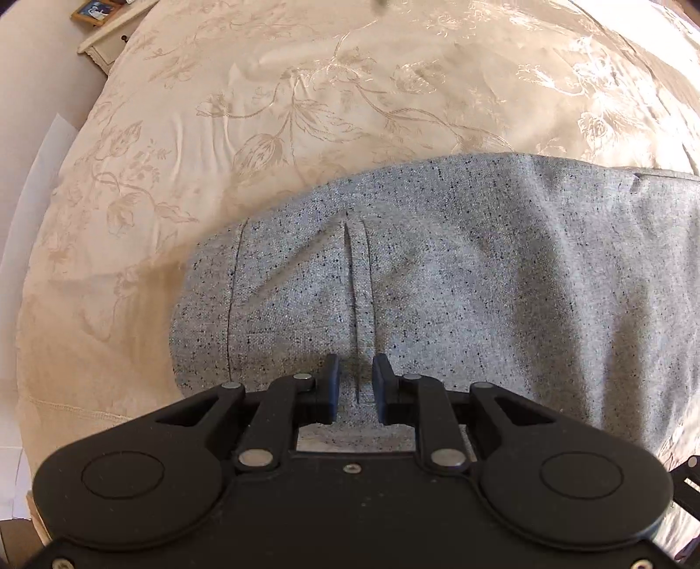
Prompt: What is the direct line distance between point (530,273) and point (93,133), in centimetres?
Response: Roughly 56.7 cm in a straight line.

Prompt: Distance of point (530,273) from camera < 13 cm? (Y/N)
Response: N

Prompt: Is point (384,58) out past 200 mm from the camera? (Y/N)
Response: Y

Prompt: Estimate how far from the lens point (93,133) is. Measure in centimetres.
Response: About 33.0 cm.

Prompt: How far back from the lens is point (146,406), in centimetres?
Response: It's about 22.2 cm away.

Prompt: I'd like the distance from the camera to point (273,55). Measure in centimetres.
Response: 30.5 cm, roughly.

